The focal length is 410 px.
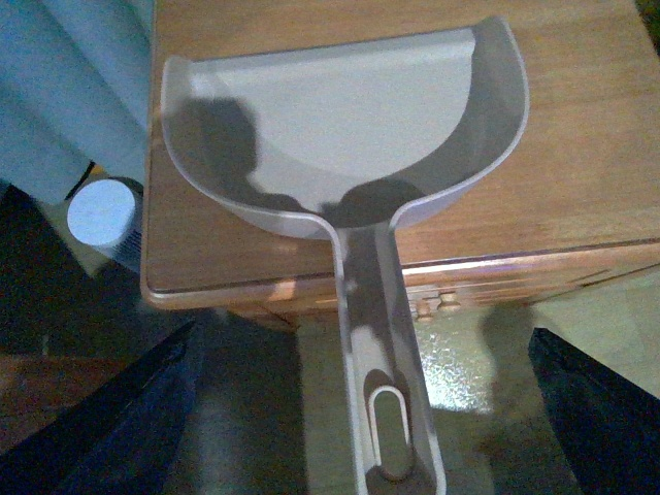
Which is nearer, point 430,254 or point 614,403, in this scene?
point 614,403

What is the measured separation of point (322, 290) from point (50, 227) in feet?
2.711

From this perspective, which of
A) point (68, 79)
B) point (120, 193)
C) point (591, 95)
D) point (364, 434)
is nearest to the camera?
point (364, 434)

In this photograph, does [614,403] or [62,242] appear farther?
[62,242]

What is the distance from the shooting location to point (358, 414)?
0.162 metres

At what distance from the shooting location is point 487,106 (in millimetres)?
281

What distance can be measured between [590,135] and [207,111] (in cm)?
27.1

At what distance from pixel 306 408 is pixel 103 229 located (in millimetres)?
440

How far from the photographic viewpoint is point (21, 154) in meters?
0.657

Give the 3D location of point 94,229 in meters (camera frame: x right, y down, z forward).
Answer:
(-0.361, -0.036, 0.627)

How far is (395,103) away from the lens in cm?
29.8

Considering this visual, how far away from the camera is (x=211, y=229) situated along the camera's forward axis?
0.903ft

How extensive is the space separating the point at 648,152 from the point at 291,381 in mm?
606

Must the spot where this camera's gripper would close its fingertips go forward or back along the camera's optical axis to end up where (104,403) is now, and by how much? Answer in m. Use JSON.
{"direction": "back", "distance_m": 0.029}

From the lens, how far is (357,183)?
0.284 metres

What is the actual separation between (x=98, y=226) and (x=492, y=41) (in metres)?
0.590

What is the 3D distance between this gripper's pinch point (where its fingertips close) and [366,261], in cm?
9.9

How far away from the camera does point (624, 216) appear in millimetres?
268

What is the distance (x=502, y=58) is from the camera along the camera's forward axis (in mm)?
273

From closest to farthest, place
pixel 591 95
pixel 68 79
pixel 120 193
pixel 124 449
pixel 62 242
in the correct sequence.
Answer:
pixel 124 449, pixel 591 95, pixel 68 79, pixel 120 193, pixel 62 242

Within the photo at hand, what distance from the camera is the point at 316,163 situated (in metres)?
0.290

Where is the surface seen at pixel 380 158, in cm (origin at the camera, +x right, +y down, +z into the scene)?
(3.5, -6.6, 28.8)

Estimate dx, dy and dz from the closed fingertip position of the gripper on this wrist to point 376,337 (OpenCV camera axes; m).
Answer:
(0.012, 0.016, 0.080)

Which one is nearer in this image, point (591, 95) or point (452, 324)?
point (591, 95)

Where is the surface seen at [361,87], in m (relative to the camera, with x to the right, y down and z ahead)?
(0.023, -0.122, 0.302)

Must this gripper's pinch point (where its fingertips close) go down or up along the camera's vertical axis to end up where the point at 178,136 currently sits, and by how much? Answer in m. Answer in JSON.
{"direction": "up", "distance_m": 0.094}

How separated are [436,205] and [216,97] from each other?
0.606ft
